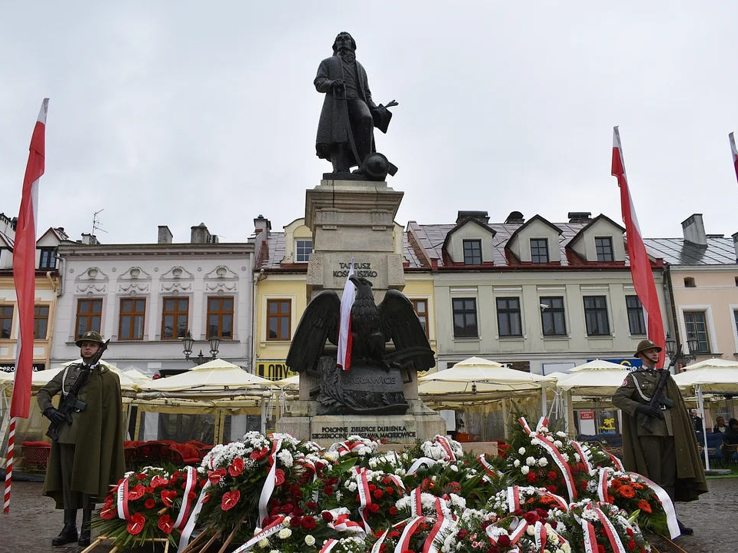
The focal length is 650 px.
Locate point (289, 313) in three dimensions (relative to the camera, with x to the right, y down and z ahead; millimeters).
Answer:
(-2992, 1401, 24374)

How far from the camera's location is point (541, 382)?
14.8m

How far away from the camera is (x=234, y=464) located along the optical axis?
4.15m

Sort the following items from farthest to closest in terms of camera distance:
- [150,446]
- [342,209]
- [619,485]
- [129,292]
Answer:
[129,292]
[150,446]
[342,209]
[619,485]

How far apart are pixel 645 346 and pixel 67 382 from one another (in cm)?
526

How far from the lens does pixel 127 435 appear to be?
16.8m

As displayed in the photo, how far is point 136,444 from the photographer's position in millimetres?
10468

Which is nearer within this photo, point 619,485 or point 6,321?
point 619,485

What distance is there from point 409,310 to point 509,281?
19.3 metres

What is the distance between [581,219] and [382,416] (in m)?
27.5

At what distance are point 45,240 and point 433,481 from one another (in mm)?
25101

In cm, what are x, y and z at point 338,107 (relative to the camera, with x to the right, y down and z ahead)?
(-36, -202, 778)

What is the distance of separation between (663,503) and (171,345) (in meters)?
21.2

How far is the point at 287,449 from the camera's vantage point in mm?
4339

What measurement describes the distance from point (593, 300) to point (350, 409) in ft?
68.9

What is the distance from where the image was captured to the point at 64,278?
2423cm

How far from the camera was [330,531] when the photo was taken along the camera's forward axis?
373cm

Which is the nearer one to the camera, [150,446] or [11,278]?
[150,446]

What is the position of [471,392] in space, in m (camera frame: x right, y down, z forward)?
(2.46, 2.78, 15.65)

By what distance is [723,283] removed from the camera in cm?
2606

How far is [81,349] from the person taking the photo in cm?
580

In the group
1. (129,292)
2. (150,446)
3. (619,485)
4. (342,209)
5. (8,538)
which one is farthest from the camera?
(129,292)

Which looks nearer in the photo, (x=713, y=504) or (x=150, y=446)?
(x=713, y=504)
